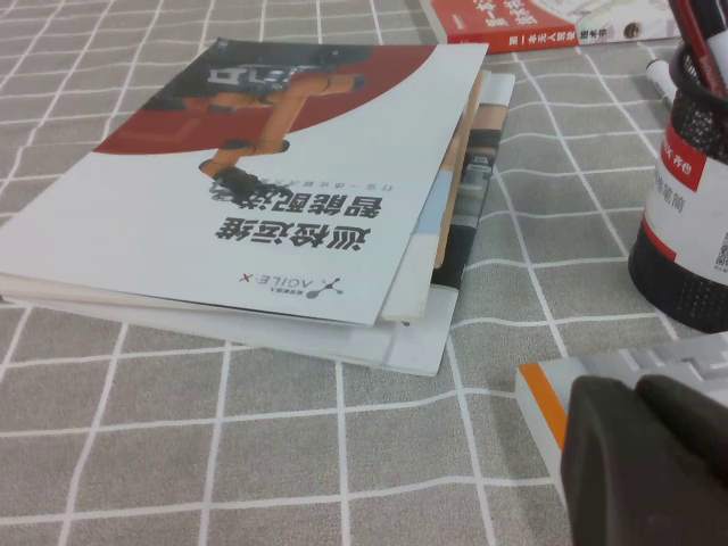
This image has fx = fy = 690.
What distance separates the spot at (251, 173) from the camera (millimetres)? No need to be exact. Leave out the unit. -> 384
i need the depth for the spot at (367, 332)
Answer in millimetres. No need to be exact. Leave out the unit. -> 291
How far from the camera would you say the spot at (554, 163) is (millimetres)? No need to be exact. Leave out the unit. -> 401
which one is more distant the spot at (407, 499) or the spot at (356, 75) -> spot at (356, 75)
Depth-wise, the spot at (656, 39) or the spot at (653, 321): which comes first? -> spot at (653, 321)
